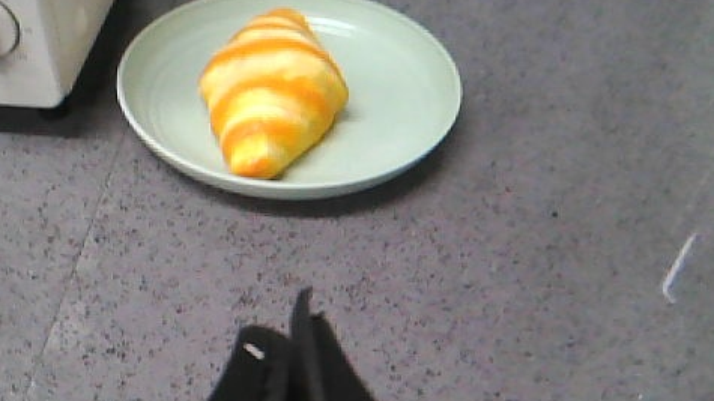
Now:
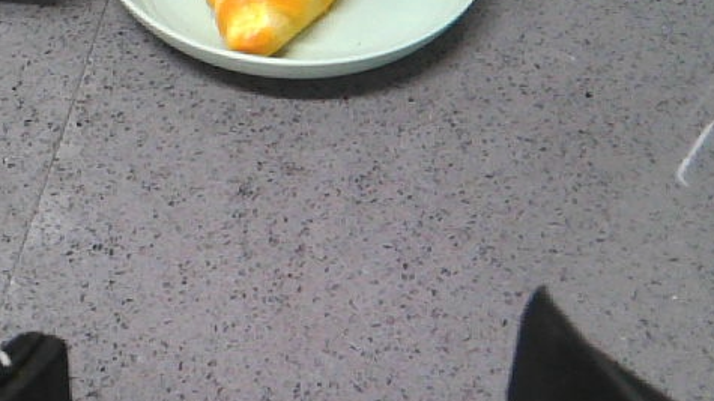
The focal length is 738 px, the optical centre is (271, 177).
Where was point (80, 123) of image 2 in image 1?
[98, 240]
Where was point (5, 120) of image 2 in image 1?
[30, 237]
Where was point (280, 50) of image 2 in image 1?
[278, 175]
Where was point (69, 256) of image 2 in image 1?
[85, 359]
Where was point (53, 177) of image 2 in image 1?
[72, 288]
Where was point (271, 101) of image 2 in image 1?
[270, 219]
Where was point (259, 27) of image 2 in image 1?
[259, 155]
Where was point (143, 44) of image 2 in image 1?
[156, 170]
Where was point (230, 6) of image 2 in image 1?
[234, 138]
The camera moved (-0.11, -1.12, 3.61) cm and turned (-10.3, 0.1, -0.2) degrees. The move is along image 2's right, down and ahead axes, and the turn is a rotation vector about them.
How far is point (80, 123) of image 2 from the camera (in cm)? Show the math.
Same point in image 1: (98, 240)
Lens distortion: small
Corrected for the turn = (98, 240) rotated by (10.3, -0.1, 0.2) degrees = (96, 106)
Disparity in y = 106 - 123 = -17 px
Pixels from centre = 106 - 177 = -71 px
Depth = (focal length * move down - pixels from centre * move ahead) / disparity = (738 * (-1.12) - (-71) * 3.61) / (-17) = (-826.56 - (-256.31)) / (-17) = -570.25 / (-17) = 33.5 cm
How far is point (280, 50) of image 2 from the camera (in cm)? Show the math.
Same point in image 1: (278, 175)
Lens distortion: small
Corrected for the turn = (278, 175) rotated by (10.3, -0.1, 0.2) degrees = (277, 41)
Disparity in y = 41 - 50 = -9 px, too small to triangulate
Depth by eye ≈ 35.4 cm
